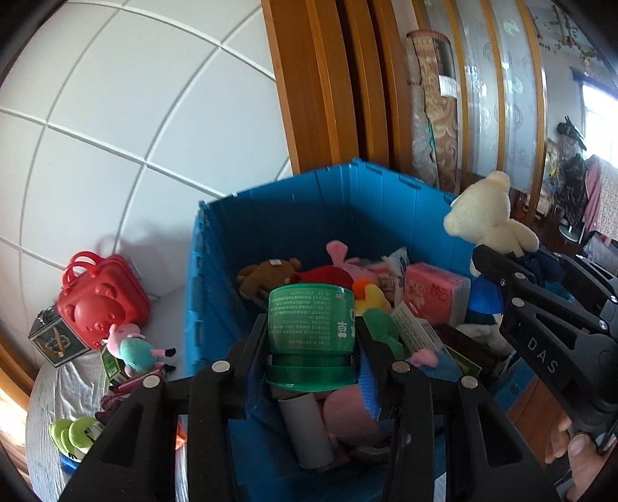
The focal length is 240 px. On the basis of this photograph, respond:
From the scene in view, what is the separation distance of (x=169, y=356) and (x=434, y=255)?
2.079 feet

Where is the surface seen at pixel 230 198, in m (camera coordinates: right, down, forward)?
(-0.179, -0.144, 0.507)

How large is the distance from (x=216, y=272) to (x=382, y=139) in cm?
71.7

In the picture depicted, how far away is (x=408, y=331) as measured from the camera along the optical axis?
0.29 meters

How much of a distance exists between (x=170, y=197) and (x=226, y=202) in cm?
25.9

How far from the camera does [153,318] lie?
2.067 ft

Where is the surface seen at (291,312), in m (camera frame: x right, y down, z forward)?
(-0.007, 0.020, 0.093)

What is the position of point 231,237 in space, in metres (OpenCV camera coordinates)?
(-0.184, -0.057, 0.543)

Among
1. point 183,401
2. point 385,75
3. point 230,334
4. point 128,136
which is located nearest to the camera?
point 183,401

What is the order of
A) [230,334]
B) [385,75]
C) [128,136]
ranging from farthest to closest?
1. [385,75]
2. [128,136]
3. [230,334]

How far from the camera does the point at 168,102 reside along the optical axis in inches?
18.57

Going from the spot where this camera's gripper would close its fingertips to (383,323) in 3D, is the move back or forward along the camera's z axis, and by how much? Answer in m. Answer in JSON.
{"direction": "forward", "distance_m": 0.158}

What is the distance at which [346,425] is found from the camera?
0.23 metres

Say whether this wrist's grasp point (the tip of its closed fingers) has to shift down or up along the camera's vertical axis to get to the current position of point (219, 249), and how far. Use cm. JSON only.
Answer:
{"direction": "up", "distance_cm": 5.7}

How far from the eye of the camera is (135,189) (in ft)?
1.77

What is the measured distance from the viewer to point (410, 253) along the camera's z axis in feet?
1.49

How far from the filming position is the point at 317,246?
637 mm

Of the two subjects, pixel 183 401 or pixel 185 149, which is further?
pixel 185 149

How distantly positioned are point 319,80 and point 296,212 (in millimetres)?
423

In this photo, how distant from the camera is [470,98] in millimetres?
754

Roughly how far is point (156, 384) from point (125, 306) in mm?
659

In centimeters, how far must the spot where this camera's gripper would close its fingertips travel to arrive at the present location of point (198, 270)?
18.0

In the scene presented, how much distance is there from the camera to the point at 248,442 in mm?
144

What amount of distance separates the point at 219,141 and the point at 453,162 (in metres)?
0.98

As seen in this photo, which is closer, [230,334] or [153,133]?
[230,334]

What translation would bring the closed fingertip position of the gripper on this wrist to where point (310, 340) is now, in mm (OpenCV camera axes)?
(1, -5, -44)

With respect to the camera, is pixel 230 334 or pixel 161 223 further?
pixel 161 223
